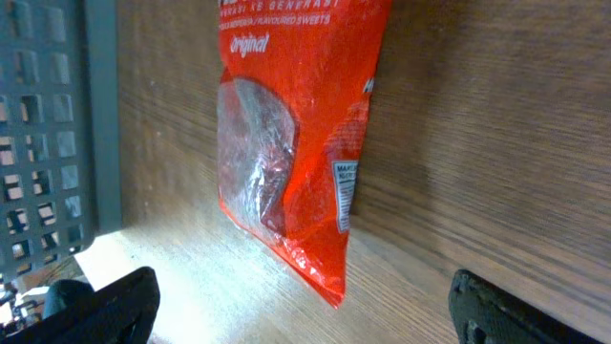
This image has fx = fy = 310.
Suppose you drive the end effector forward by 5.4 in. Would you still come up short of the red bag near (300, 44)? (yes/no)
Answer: No
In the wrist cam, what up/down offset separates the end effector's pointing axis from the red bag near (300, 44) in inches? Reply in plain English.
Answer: Nudge it 2.6 in up.
